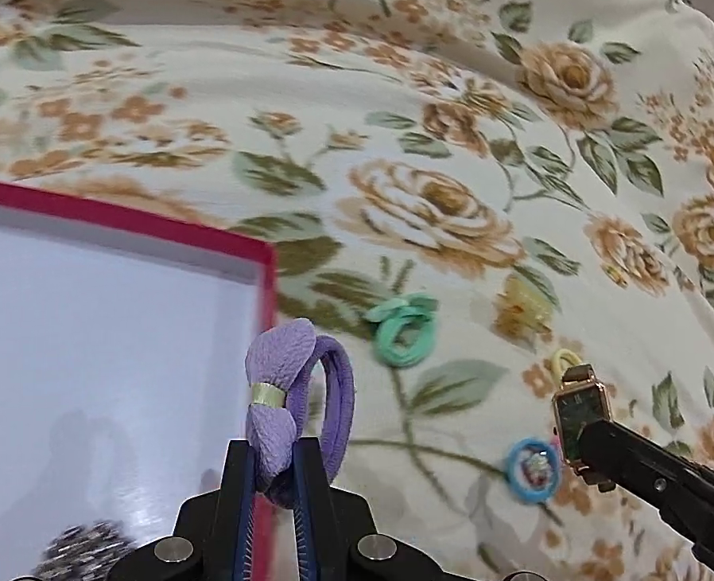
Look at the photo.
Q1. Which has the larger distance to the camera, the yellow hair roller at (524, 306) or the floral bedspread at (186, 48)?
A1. The floral bedspread.

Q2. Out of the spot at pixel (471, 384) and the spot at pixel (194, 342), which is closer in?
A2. The spot at pixel (194, 342) is closer.

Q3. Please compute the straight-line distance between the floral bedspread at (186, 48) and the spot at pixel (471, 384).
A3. Around 0.358 m.

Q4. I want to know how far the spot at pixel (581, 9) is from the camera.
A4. Around 0.581 m.

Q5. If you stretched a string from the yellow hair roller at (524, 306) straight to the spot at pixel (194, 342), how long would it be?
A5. 0.208 m or so.

